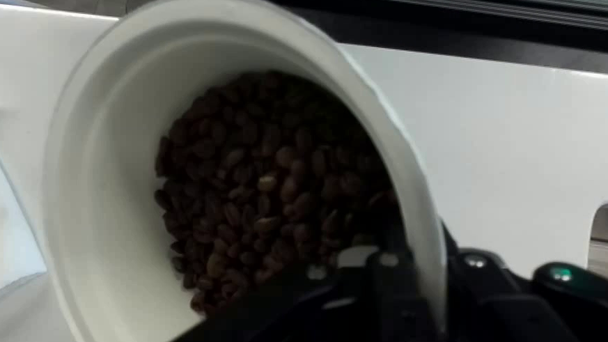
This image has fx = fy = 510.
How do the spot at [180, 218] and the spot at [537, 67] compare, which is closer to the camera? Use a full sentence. Between the spot at [180, 218] and the spot at [537, 67], the one more in the foreground is the spot at [180, 218].
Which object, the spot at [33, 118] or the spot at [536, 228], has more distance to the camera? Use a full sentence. Comparing how far the spot at [33, 118] and the spot at [536, 228] are from the camera, the farther is the spot at [33, 118].
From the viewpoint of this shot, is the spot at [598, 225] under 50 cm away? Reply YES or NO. YES
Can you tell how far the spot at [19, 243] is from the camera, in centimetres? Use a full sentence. The distance from the camera to the spot at [19, 243] is 35.0 cm.
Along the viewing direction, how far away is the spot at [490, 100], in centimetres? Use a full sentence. The camera is separated from the spot at [490, 100] by 34.0 cm.
